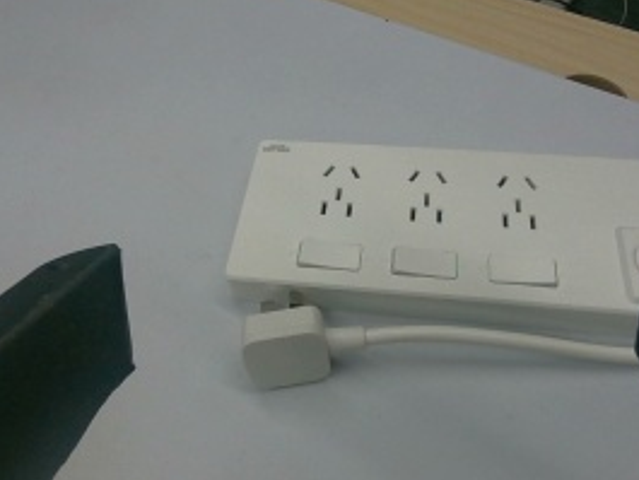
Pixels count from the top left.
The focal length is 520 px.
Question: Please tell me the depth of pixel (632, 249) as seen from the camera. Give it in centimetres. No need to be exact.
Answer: 23

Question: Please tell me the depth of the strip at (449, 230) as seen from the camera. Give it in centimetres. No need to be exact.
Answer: 25

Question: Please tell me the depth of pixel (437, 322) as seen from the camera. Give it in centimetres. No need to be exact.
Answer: 24

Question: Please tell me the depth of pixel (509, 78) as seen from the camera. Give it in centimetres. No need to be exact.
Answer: 33

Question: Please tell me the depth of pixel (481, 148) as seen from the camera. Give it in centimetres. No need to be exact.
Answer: 30

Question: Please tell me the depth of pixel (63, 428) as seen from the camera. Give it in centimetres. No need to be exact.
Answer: 7

